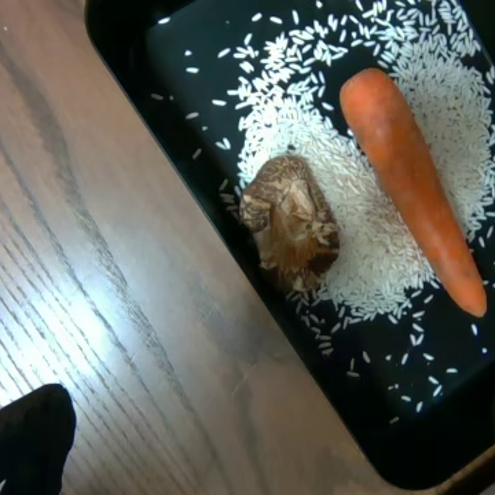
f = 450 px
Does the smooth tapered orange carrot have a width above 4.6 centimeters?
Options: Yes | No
No
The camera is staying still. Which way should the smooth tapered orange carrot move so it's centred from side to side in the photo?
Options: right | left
left
